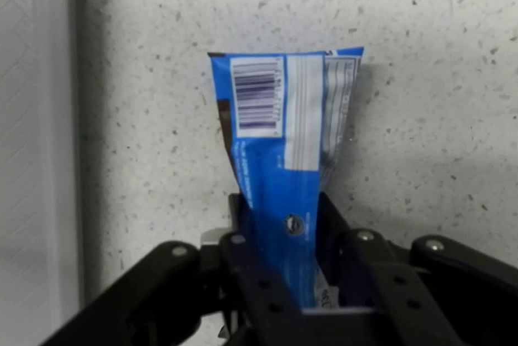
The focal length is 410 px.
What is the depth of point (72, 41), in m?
0.150
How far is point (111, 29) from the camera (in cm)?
16.2
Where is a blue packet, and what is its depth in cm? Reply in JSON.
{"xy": [283, 92], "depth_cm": 13.8}
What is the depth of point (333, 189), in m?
0.178
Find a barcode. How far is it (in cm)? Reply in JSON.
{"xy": [257, 71], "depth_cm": 13.9}
